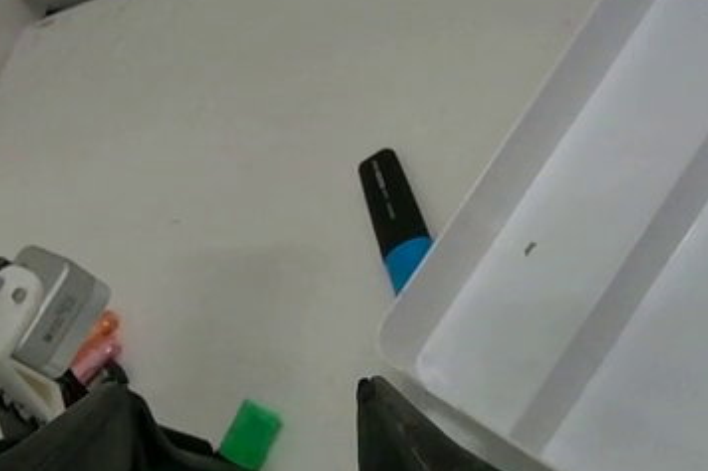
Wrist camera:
- Coming at the blue pen at [398, 223] from the side opposite the green cap at [253, 432]: is that the left or right in the camera image?
- Right
- To line the blue pen at [398, 223] up vertically with the green cap at [253, 432] in the picture, must the blue pen at [398, 223] slide to the left?
- Yes
- Sliding a ruler held flat across the picture from its bottom edge upward, which of the green cap at [253, 432] or the blue pen at [398, 223] does the ruler reach first?
- The green cap
